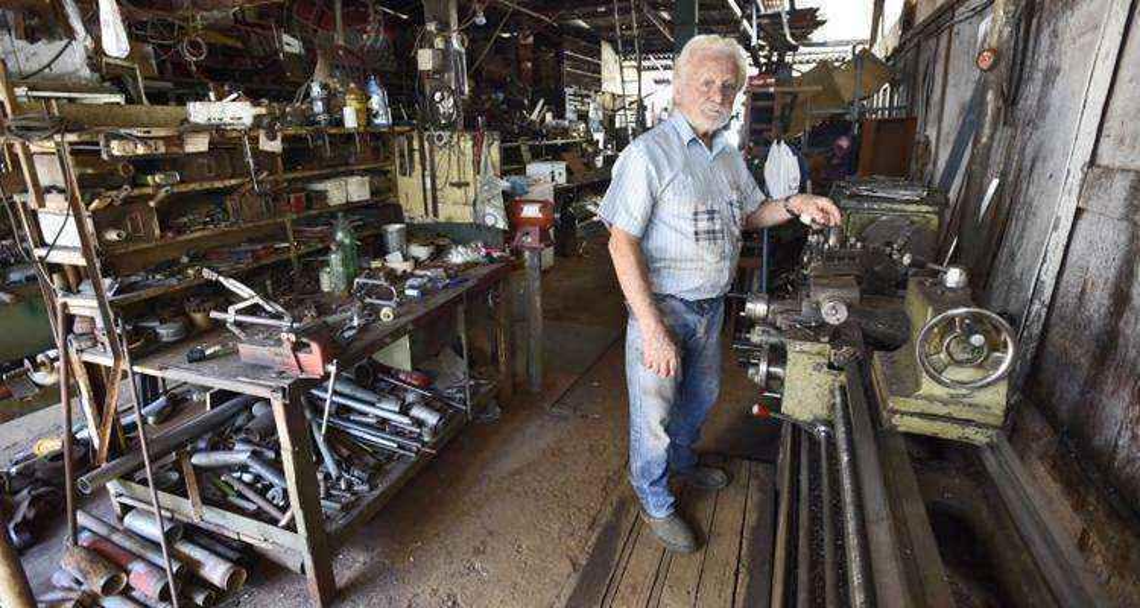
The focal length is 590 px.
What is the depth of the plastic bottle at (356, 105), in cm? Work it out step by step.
Endpoints: (355, 82), (355, 129)
Real size: about 22.4 cm
Size in pixels = 129 - 82 = 47 px
Depth = focal length * real size / size in pixels = 590 * 22.4 / 47 = 281.2 cm
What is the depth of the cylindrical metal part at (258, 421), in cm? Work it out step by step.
Endpoints: (260, 401), (260, 440)
Real size: about 15.0 cm
Size in pixels = 440 - 401 = 39 px
Depth = focal length * real size / size in pixels = 590 * 15.0 / 39 = 226.9 cm
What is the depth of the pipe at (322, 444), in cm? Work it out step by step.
Endpoints: (309, 408), (336, 478)
Real size: about 26.6 cm
Size in pixels = sqrt((336 - 309)^2 + (478 - 408)^2) = 75 px
Depth = focal length * real size / size in pixels = 590 * 26.6 / 75 = 209.3 cm
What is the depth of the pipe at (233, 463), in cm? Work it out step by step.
Endpoints: (191, 457), (285, 481)
Real size: about 33.0 cm
Size in pixels = sqrt((285 - 191)^2 + (481 - 457)^2) = 97 px
Depth = focal length * real size / size in pixels = 590 * 33.0 / 97 = 200.7 cm
